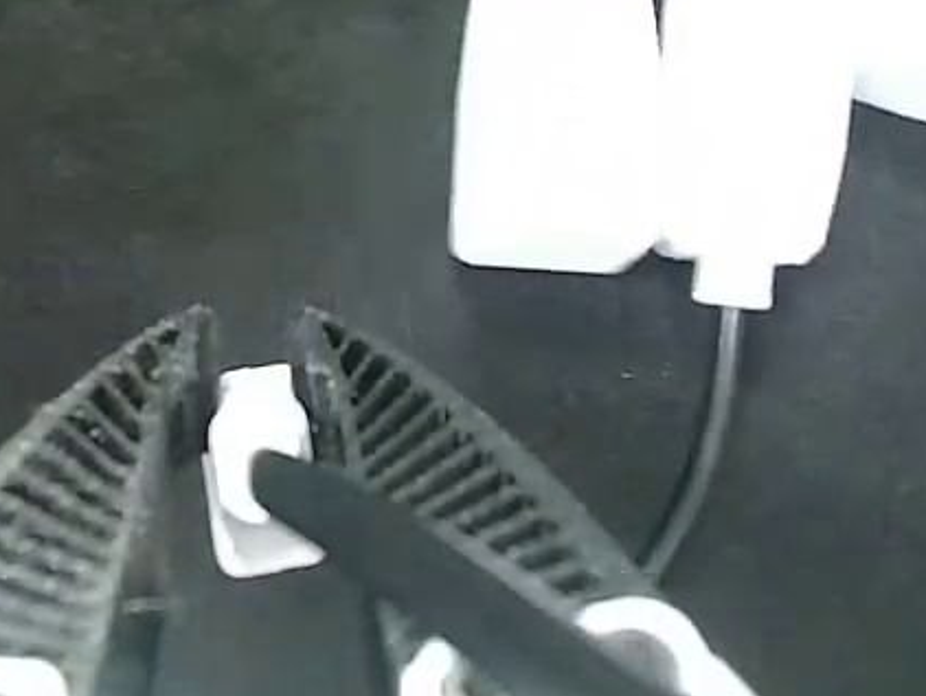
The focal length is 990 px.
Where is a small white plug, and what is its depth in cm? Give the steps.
Pixel: (556, 88)
Opposite edges: (457, 93), (654, 105)
Span in pixels = sqrt((654 - 457)^2 + (105 - 93)^2) = 197 px
Physical span ≈ 3.1 cm
Depth = focal length * physical span / span in pixels = 990 * 3.1 / 197 = 15.6 cm
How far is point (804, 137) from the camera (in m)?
0.146
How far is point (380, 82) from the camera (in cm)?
17.8
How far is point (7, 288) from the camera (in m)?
0.172
